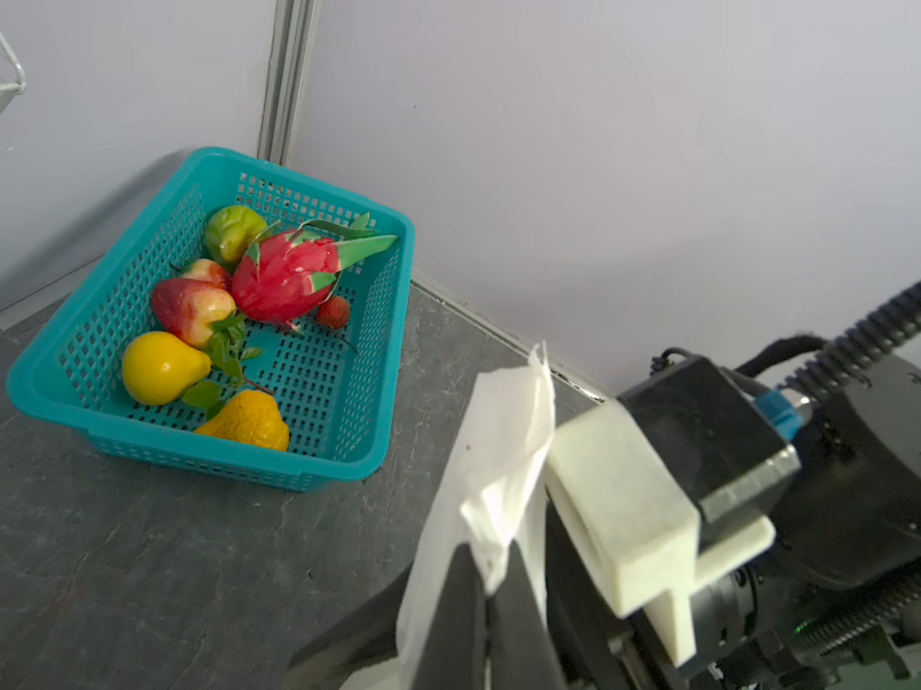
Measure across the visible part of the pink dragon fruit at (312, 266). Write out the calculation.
Real span ~ 7.7 cm
Edges: (284, 232), (332, 291)
Apparent span = sqrt((332 - 284)**2 + (291 - 232)**2) = 76 px
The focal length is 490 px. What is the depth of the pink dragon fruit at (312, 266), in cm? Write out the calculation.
Depth = focal length * real span / apparent span = 490 * 7.7 / 76 = 49.6 cm
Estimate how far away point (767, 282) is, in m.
0.64
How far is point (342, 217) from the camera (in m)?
0.61
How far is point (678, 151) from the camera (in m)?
0.59
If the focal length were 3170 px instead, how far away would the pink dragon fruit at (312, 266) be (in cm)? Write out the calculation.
Depth = focal length * real span / apparent span = 3170 * 7.7 / 76 = 321.2 cm
